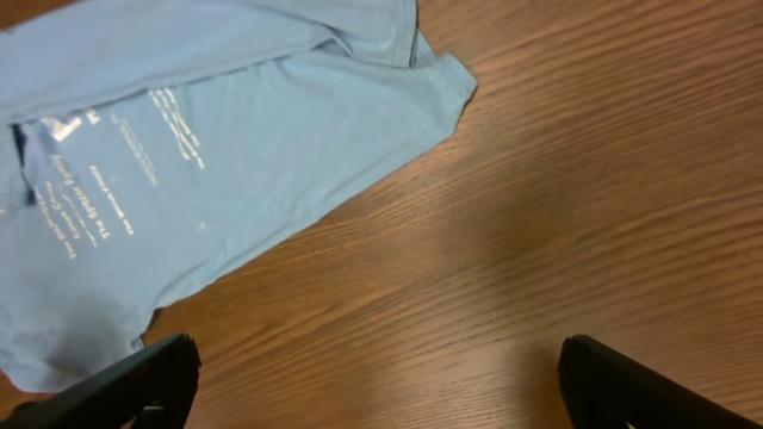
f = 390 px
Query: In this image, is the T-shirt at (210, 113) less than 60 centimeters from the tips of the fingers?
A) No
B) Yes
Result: B
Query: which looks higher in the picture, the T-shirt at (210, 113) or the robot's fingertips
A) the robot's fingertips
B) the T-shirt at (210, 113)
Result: B
